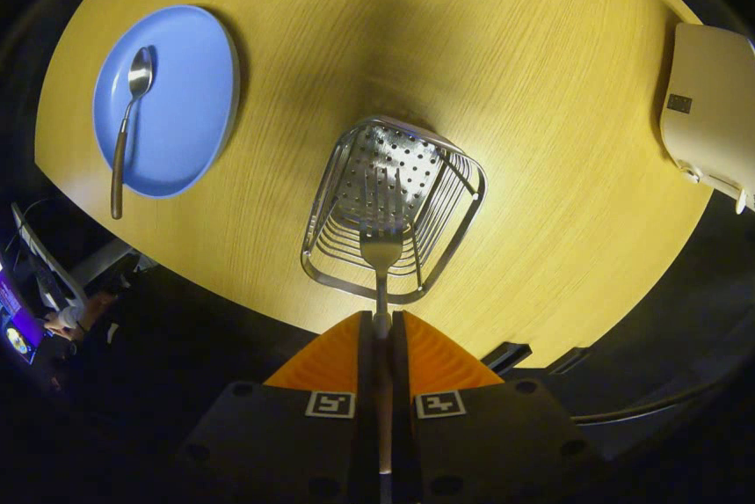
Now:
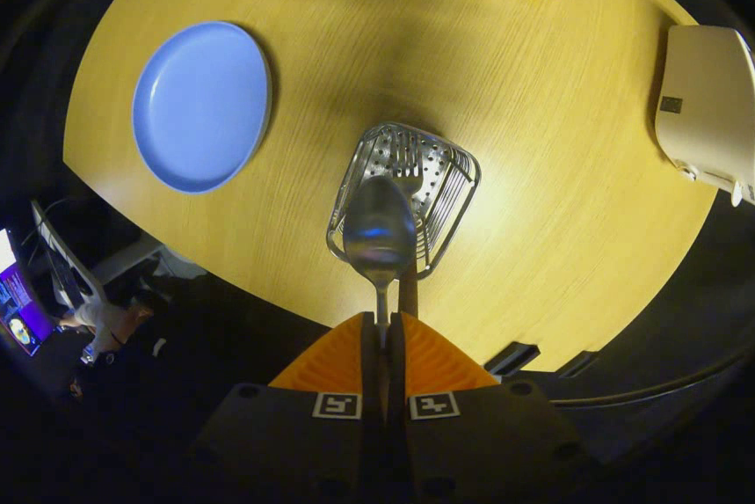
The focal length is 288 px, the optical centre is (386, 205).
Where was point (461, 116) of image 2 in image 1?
[456, 107]
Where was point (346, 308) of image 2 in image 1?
[330, 310]
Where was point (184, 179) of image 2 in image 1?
[148, 181]
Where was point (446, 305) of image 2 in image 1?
[438, 306]
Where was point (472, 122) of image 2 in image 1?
[468, 114]
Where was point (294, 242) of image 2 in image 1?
[269, 247]
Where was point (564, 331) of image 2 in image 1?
[557, 329]
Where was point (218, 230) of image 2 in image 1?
[189, 235]
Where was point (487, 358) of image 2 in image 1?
[480, 358]
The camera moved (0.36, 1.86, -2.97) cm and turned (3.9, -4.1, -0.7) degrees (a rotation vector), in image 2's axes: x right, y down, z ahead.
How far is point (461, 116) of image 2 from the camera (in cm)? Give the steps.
In image 1: (456, 107)
Lens distortion: too large to triangulate
Depth by eye ≈ 24.6 cm
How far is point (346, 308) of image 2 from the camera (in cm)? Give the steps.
In image 1: (330, 310)
Lens distortion: too large to triangulate
Depth by eye ≈ 31.9 cm
